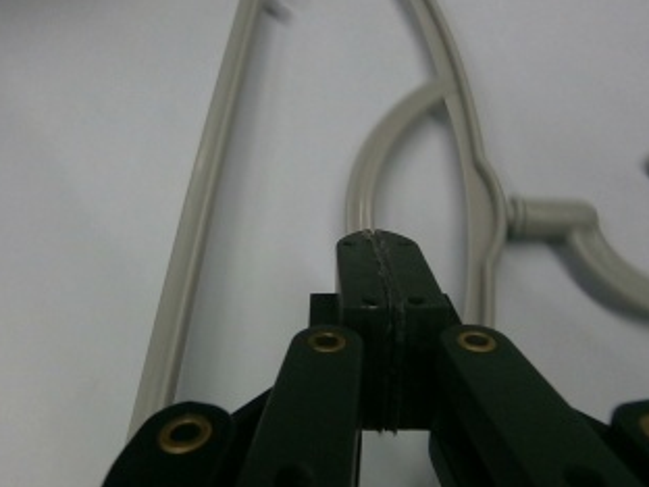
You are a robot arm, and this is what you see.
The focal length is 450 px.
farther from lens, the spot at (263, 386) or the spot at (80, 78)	the spot at (80, 78)
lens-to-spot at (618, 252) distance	14.4 cm
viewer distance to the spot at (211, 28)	21.4 cm
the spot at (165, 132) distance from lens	18.8 cm
